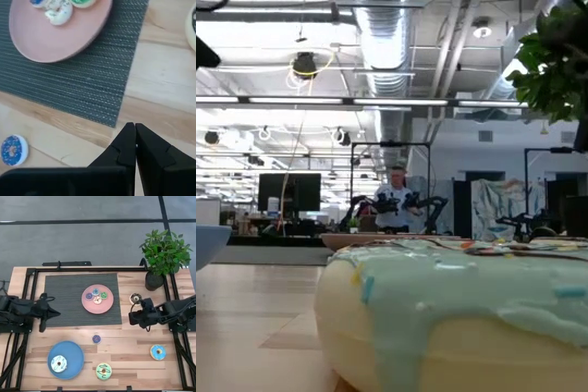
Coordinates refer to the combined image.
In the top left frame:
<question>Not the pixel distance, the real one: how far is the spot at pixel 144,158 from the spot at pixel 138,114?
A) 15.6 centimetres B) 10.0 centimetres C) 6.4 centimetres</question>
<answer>A</answer>
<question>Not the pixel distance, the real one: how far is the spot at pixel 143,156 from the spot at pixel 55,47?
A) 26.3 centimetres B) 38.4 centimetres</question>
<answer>A</answer>
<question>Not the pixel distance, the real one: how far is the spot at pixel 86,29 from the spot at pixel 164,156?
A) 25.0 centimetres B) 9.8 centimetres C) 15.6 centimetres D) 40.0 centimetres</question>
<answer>A</answer>
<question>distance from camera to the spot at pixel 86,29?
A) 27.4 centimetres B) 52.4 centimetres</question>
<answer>A</answer>
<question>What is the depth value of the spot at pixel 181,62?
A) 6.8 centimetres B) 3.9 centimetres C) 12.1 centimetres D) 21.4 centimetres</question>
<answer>D</answer>
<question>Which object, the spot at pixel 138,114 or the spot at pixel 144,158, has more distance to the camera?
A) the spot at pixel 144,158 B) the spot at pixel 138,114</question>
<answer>B</answer>
